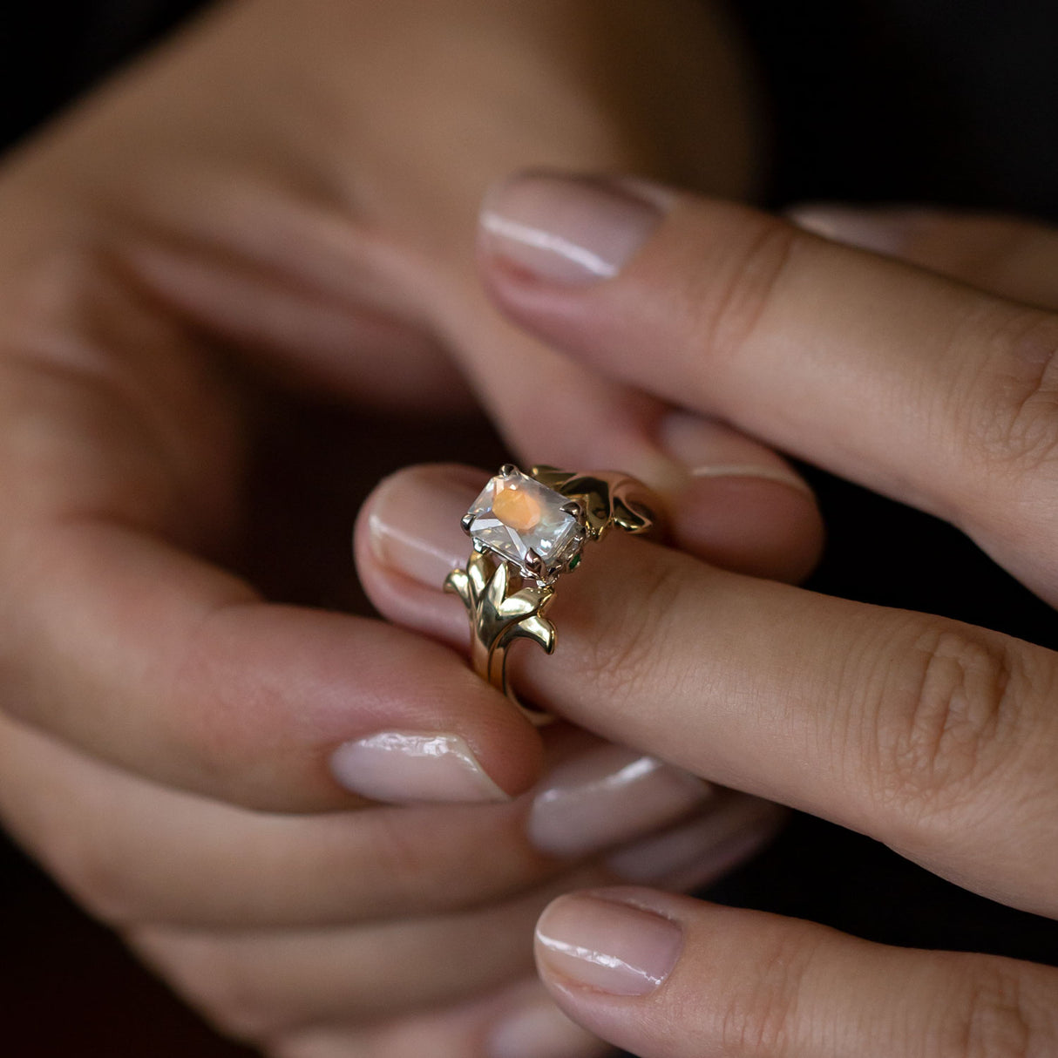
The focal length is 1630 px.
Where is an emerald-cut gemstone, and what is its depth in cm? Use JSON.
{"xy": [525, 525], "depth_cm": 12.7}
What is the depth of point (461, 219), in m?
0.17
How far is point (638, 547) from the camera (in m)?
0.14
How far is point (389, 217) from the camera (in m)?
0.18
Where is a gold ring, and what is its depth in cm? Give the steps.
Location: (533, 554)
Endpoints: (472, 664), (591, 472)
Size in pixels = √((591 - 472)² + (664 - 472)²) = 226 px
True size ≈ 1.8 cm
Distance from the camera = focal length × true size / size in pixels = 1630 × 1.8 / 226 = 13.0 cm
